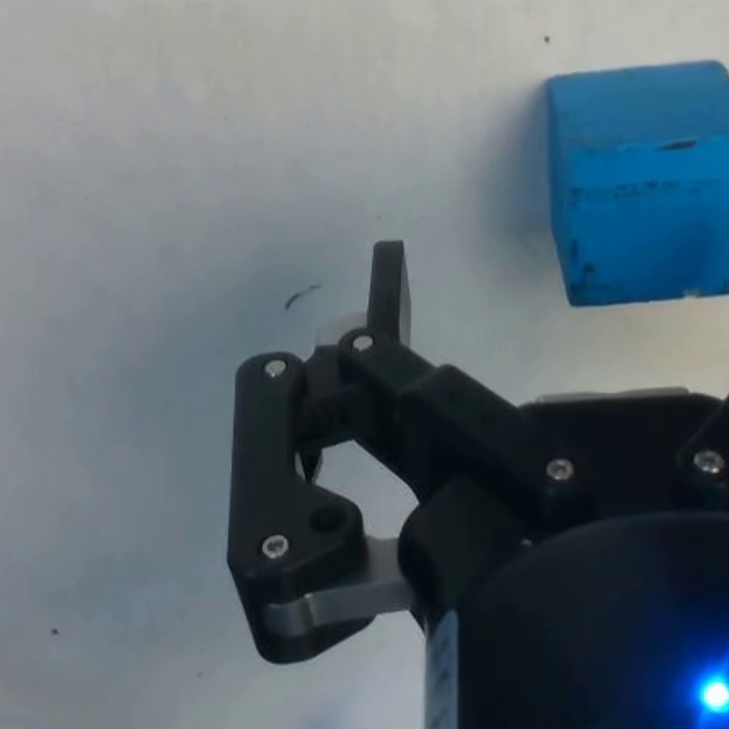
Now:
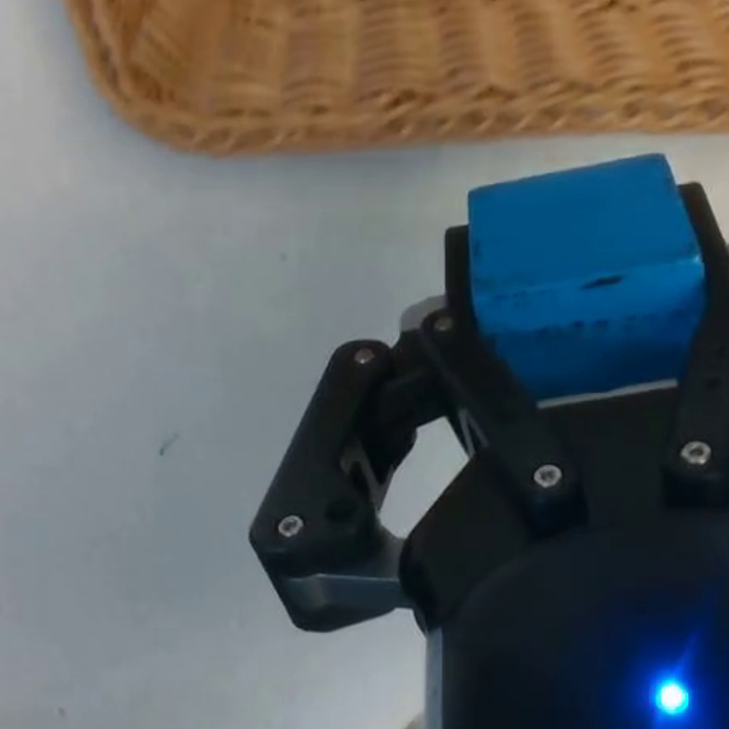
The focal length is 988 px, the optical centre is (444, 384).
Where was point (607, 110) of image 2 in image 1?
out of view
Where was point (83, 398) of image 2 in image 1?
[204, 209]
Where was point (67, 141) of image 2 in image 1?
out of view
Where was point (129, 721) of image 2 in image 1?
[143, 659]
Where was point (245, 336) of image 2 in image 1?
[454, 155]
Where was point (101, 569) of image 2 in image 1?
[162, 457]
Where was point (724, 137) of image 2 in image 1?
out of view
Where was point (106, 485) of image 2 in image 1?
[201, 340]
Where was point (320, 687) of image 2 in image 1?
[396, 651]
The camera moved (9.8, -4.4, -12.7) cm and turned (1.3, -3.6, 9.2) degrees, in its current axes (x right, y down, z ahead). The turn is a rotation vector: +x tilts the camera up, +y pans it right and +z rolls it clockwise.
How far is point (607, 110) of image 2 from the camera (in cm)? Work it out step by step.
Same point in image 1: out of view, so can't triangulate
Estimated depth ≈ 31.9 cm
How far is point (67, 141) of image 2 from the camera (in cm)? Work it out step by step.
Same point in image 1: out of view, so can't triangulate
Estimated depth ≈ 38.0 cm
